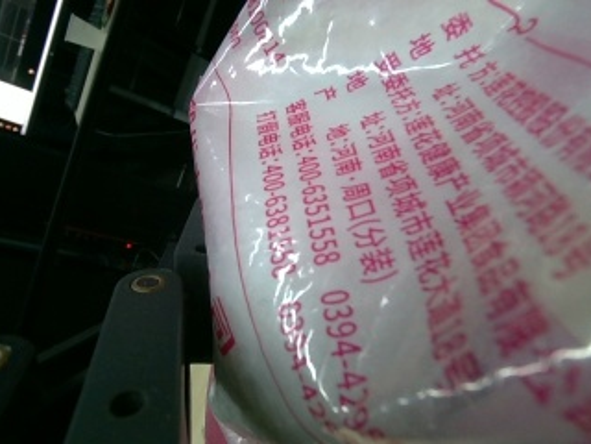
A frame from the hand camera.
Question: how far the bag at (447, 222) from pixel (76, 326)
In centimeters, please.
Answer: ~169.9 cm

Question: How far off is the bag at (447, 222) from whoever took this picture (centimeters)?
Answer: Depth: 6.5 cm.

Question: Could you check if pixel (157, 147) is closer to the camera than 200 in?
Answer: yep

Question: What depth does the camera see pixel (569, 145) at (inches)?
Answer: About 2.5 in.

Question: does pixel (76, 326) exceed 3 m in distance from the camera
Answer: nope

